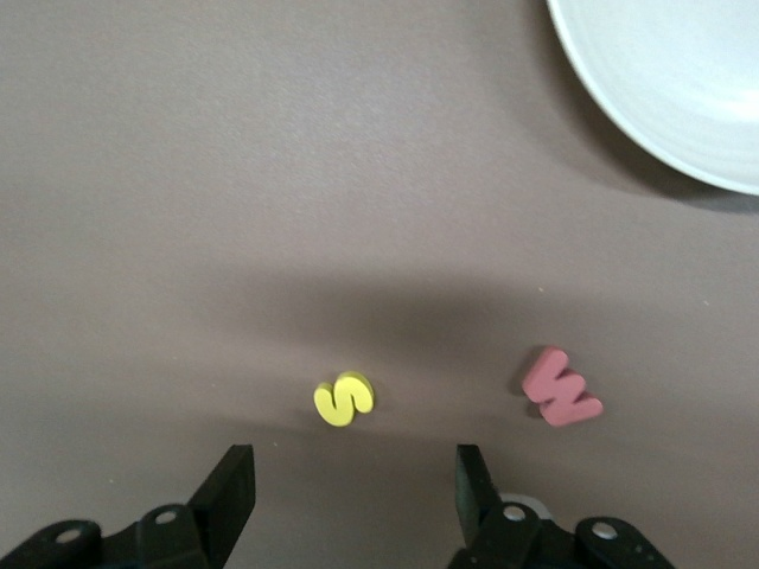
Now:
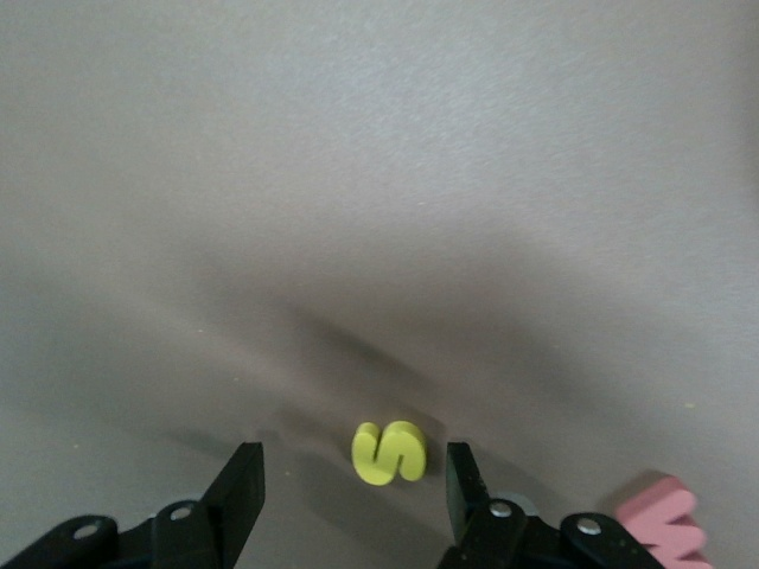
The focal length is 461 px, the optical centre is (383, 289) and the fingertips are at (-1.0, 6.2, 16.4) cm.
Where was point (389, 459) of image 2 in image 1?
[345, 403]
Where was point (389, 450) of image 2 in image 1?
[342, 394]
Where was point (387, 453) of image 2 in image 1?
[341, 397]
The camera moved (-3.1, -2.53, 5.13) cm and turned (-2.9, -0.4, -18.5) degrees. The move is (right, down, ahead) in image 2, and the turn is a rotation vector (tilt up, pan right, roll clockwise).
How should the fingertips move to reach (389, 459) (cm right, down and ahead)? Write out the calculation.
In image 1: (345, 403)
Lens distortion: small
Corrected for the turn = (345, 403) rotated by (2.9, 0.4, 18.5) degrees = (318, 362)
Parallax in y = 362 - 459 = -97 px
Pixels from centre = 362 - 289 = 73 px
Depth = (focal length * move down - pixels from centre * move ahead) / parallax = (461 * (-2.53) - 73 * 5.13) / (-97) = (-1166.33 - 374.49) / (-97) = -1540.82 / (-97) = 15.9 cm
Right of the camera = (x - centre x) * depth / focal length = (389 - 383) * 15.9 / 461 = 0.2 cm
Down from the camera = (y - centre y) * depth / focal length = (459 - 289) * 15.9 / 461 = 5.9 cm
Offset = (right, down, depth) - fingertips = (0.2, 5.9, 15.9) - (-1.0, 6.2, 16.4) = (1.2, -0.3, -0.5) cm
Would the fingertips close on that exact spot? yes
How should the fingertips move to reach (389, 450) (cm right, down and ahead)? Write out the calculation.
In image 1: (342, 394)
Lens distortion: small
Corrected for the turn = (342, 394) rotated by (2.9, 0.4, 18.5) degrees = (318, 352)
Parallax in y = 352 - 450 = -98 px
Pixels from centre = 352 - 289 = 63 px
Depth = (focal length * move down - pixels from centre * move ahead) / parallax = (461 * (-2.53) - 63 * 5.13) / (-98) = (-1166.33 - 323.19) / (-98) = -1489.52 / (-98) = 15.2 cm
Right of the camera = (x - centre x) * depth / focal length = (389 - 383) * 15.2 / 461 = 0.2 cm
Down from the camera = (y - centre y) * depth / focal length = (450 - 289) * 15.2 / 461 = 5.3 cm
Offset = (right, down, depth) - fingertips = (0.2, 5.3, 15.2) - (-1.0, 6.2, 16.4) = (1.2, -0.9, -1.2) cm
Would the fingertips close on that exact spot? yes
